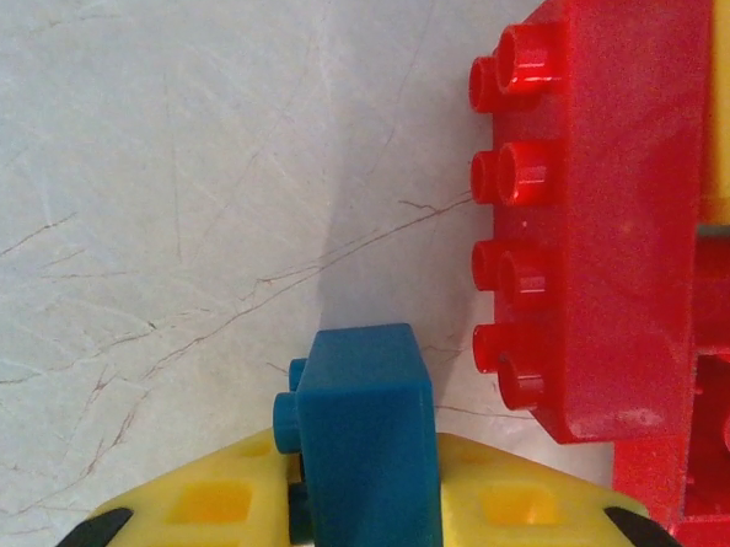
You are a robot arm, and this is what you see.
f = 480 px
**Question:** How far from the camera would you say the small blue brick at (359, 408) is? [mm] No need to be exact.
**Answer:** Around 68 mm.

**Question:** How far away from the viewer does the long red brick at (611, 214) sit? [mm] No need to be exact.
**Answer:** Around 65 mm.

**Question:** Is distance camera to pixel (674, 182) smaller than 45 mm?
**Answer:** No.

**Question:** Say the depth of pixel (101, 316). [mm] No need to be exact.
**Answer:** Around 95 mm.

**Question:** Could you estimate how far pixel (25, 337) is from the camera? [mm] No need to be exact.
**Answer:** Around 94 mm.

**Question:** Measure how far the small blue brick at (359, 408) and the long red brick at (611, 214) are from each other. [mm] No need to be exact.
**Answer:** Around 44 mm.

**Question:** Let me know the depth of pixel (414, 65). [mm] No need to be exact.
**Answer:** Around 90 mm.

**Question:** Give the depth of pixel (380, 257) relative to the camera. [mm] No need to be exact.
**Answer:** Around 96 mm.

